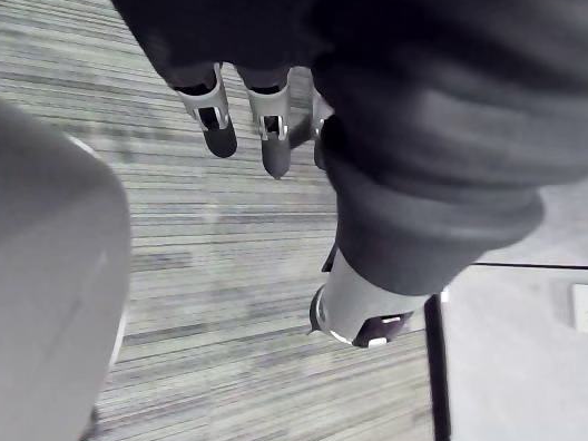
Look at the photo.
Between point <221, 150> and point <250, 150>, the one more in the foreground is point <221, 150>.
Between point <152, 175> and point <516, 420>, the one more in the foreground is point <152, 175>.
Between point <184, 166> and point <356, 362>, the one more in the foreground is point <184, 166>.
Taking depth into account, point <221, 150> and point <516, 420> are 802 mm apart.
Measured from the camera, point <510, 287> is 649 mm away.
